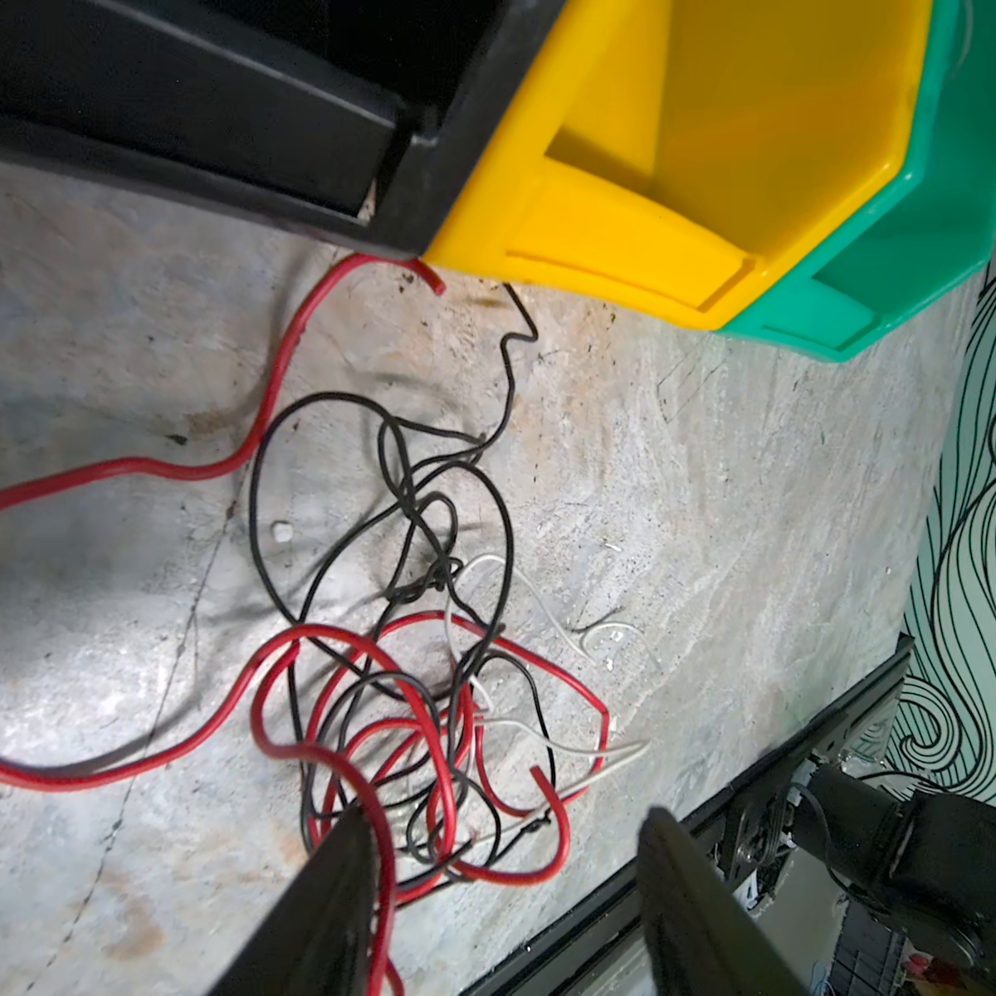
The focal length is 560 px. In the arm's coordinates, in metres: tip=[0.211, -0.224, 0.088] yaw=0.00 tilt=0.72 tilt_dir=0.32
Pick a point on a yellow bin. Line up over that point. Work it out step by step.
Yellow bin: pixel (702, 129)
Going straight down, the gripper lands at: (309, 649)
Gap right in the picture ≈ 0.137 m
Gap up in the picture ≈ 0.141 m
Picture right, in the arm's axes = (cos(yaw), sin(yaw)) = (cos(0.00), sin(0.00)) = (1.000, 0.000)
Picture up, in the arm's axes = (-sin(yaw), cos(yaw)) = (0.000, 1.000)
Move = gap right · picture right + gap up · picture up = 0.137 · (1.000, 0.000) + 0.141 · (0.000, 1.000) = (0.137, 0.141) m
Target = tip + move = (0.211, -0.224) + (0.137, 0.141) = (0.348, -0.083) m
Length of the move = √(0.137² + 0.141²) = 0.197 m
Lined up before the move (within 0.02 m)? 0.197 ≥ 0.02, so no
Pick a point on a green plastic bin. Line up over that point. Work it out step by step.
Green plastic bin: pixel (907, 251)
Going straight down, the gripper lands at: (309, 649)
Gap right in the picture ≈ 0.256 m
Gap up in the picture ≈ 0.114 m
Picture right, in the arm's axes = (cos(yaw), sin(yaw)) = (cos(0.00), sin(0.00)) = (1.000, 0.000)
Picture up, in the arm's axes = (-sin(yaw), cos(yaw)) = (0.000, 1.000)
Move = gap right · picture right + gap up · picture up = 0.256 · (1.000, 0.000) + 0.114 · (0.000, 1.000) = (0.256, 0.114) m
Target = tip + move = (0.211, -0.224) + (0.256, 0.114) = (0.467, -0.110) m
Length of the move = √(0.256² + 0.114²) = 0.280 m
Lined up before the move (within 0.02 m)? 0.280 ≥ 0.02, so no
